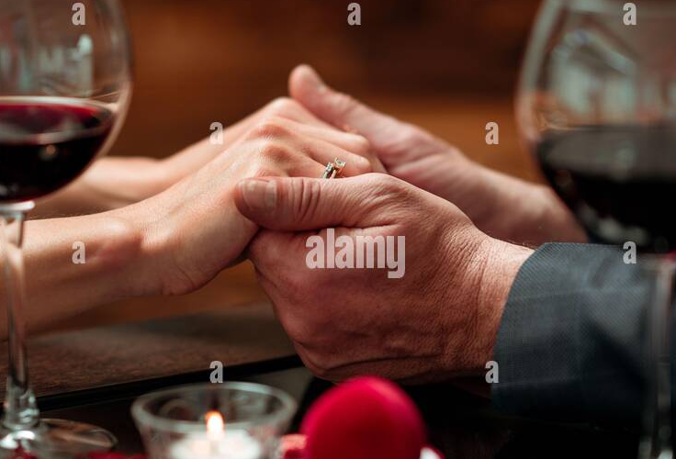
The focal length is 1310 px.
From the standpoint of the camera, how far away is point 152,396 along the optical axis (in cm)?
79

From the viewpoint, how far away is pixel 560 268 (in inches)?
39.0

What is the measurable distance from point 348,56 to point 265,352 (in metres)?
2.15

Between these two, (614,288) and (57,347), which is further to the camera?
(57,347)

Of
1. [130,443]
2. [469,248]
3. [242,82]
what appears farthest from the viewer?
[242,82]

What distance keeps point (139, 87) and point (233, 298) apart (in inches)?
23.2

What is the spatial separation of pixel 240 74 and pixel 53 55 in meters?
2.42

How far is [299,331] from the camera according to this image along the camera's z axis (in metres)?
1.12

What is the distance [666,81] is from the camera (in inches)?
25.8

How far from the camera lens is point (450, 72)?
331 cm

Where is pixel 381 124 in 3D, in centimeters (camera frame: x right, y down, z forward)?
(5, -13, 160)

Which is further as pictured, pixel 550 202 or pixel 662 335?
pixel 550 202

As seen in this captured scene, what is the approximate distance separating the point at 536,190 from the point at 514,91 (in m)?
1.73

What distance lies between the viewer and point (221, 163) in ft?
4.16

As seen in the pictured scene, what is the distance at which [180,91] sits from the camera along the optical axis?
3204 mm

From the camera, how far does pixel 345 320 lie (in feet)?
3.63

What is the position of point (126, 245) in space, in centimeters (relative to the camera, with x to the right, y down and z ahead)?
(-19, 1, 118)

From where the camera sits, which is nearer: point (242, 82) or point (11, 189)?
point (11, 189)

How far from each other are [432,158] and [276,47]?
1.70 metres

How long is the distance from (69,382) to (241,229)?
22cm

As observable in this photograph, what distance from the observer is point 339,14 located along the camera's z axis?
3.25m

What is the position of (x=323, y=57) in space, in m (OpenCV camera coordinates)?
(-0.03, -0.42, 3.26)

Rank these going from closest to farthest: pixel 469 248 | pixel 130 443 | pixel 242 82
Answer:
pixel 130 443
pixel 469 248
pixel 242 82
